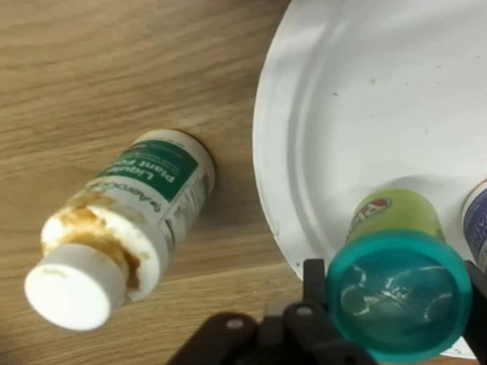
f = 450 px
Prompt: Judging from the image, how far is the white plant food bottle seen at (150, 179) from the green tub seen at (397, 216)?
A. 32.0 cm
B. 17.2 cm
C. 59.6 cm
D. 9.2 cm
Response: D.

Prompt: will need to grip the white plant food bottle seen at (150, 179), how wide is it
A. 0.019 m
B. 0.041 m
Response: B.

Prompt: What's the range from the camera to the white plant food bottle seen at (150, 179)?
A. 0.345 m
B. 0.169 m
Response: B.

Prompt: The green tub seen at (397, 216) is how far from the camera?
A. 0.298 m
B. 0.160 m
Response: B.

